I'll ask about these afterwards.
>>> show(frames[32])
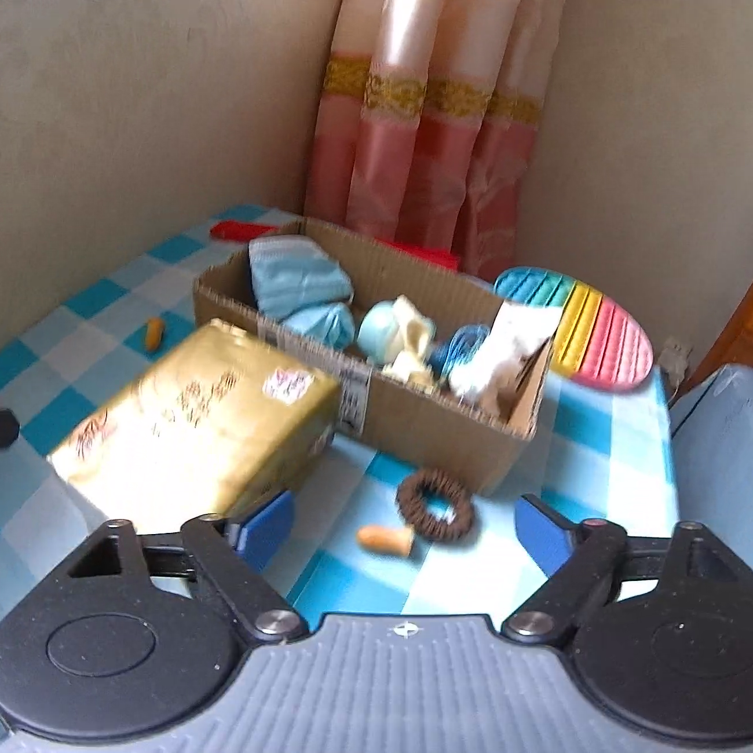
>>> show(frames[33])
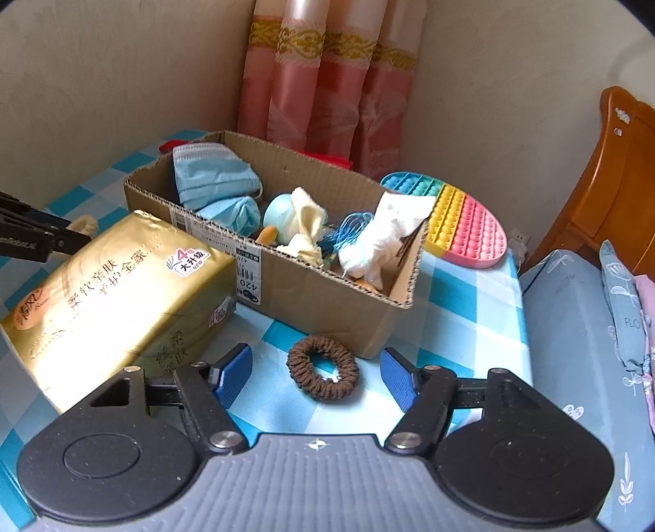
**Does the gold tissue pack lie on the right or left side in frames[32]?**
left

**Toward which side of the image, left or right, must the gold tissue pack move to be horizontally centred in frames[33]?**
right

